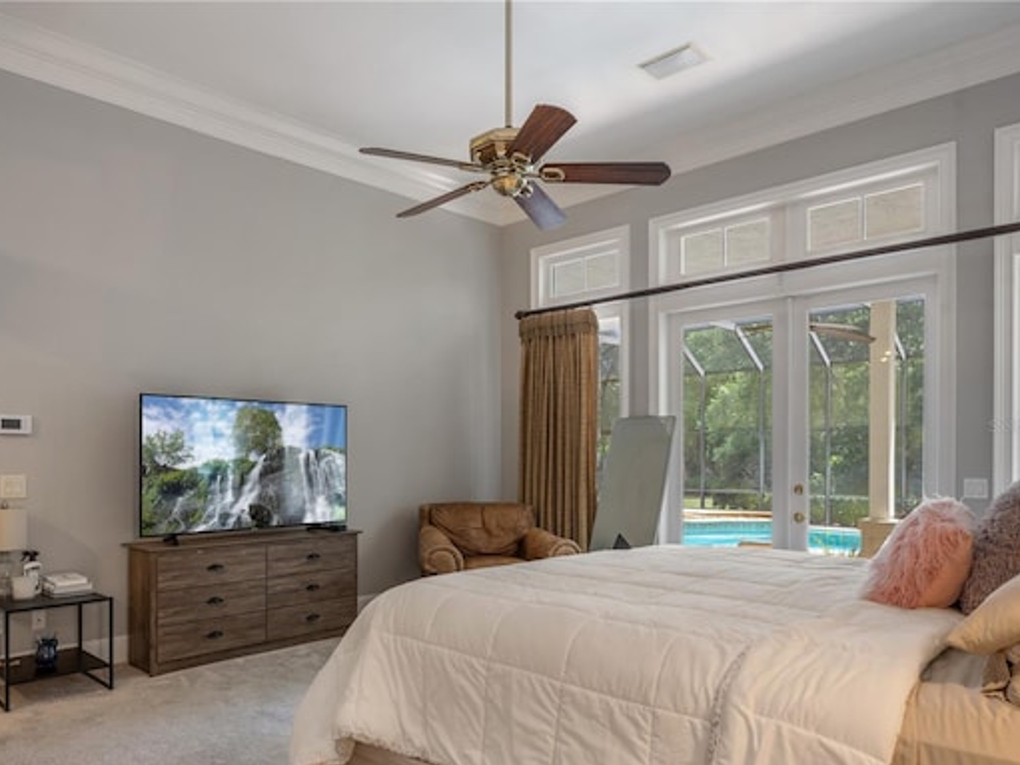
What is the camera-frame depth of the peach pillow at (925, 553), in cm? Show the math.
Edges: (871, 559), (973, 559)
Physical span parallel to the image plane ≈ 26.4 cm
Span in pixels = 973 − 871 = 102 px
Focal length ≈ 770 px
Depth = focal length × physical span ÷ span in pixels = 770 × 26.4 ÷ 102 = 199.3 cm
